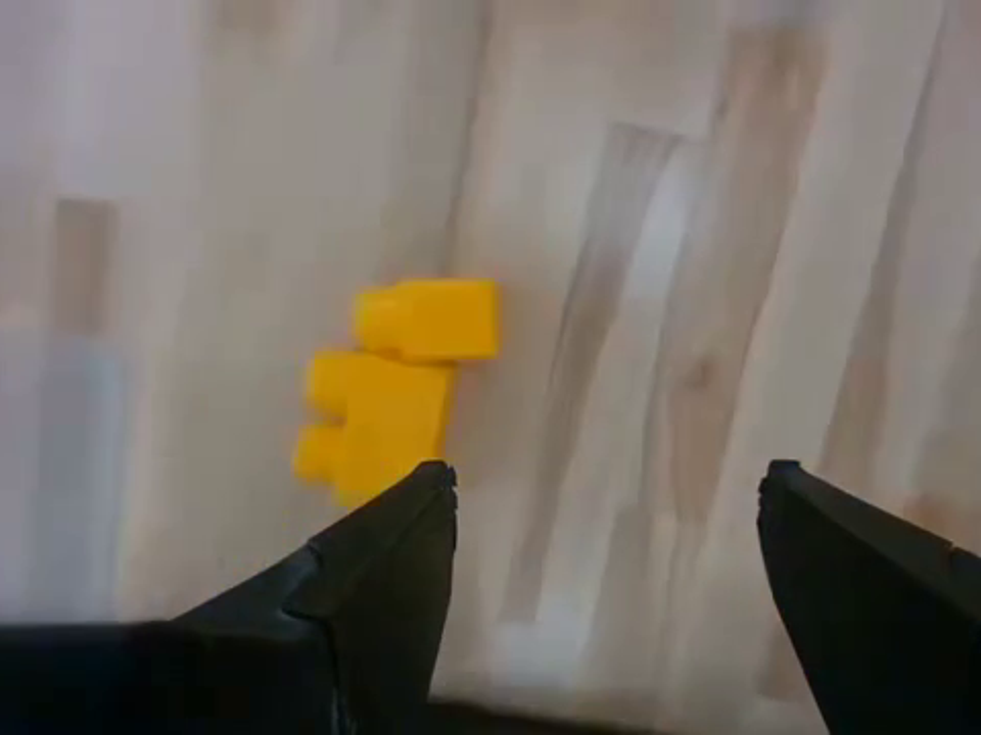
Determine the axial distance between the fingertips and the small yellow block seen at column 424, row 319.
15.5cm

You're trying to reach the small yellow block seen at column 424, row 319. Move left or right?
left

